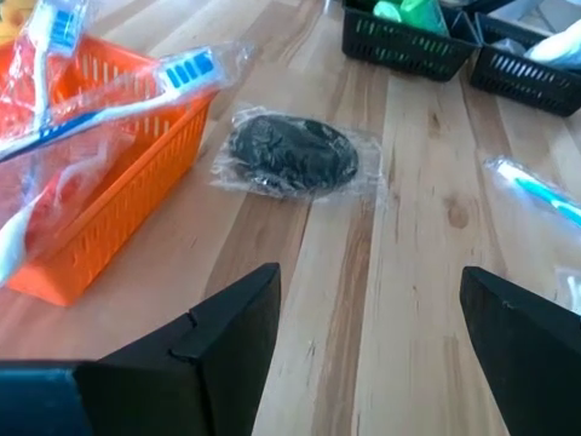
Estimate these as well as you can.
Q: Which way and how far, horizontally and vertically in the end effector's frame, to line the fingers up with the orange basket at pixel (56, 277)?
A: Left by 12.4 centimeters, down by 2.0 centimeters.
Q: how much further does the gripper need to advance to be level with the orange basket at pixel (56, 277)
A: About 4.3 centimeters.
